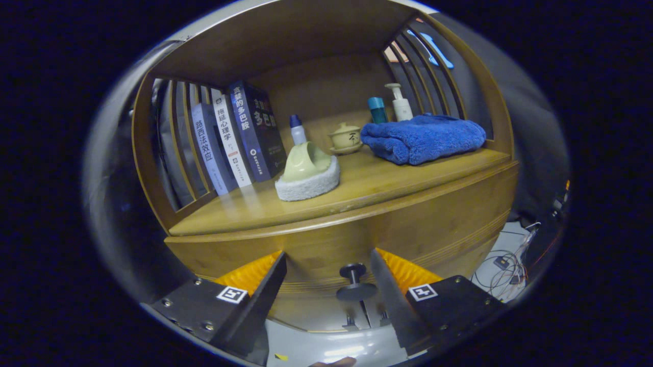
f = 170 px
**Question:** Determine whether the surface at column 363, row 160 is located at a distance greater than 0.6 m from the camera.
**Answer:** no

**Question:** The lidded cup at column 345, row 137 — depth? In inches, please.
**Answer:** 13.6 in from the camera.

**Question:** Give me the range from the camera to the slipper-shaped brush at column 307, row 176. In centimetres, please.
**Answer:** The depth is 16.9 cm.

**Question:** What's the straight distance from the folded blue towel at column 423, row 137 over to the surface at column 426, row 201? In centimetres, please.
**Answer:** I get 9.2 cm.

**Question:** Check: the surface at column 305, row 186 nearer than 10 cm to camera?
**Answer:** no

